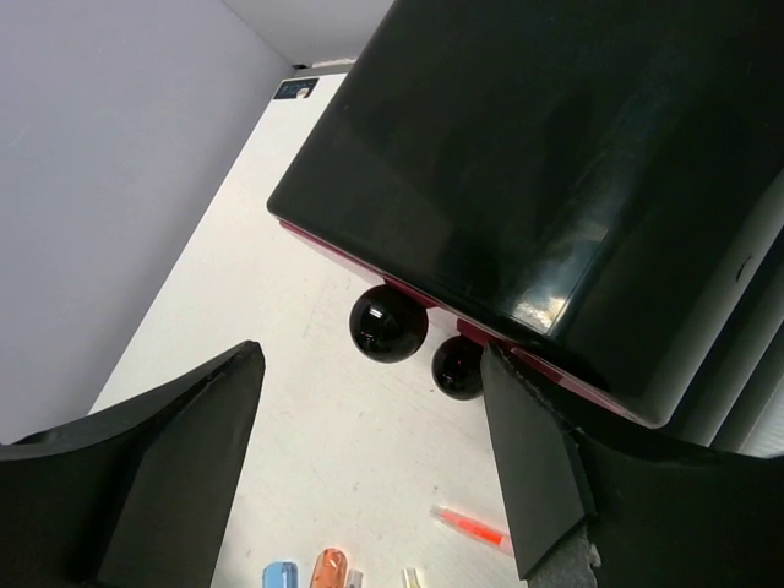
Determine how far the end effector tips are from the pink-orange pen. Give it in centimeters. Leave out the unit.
18.9

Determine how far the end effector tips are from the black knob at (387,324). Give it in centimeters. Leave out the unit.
2.5

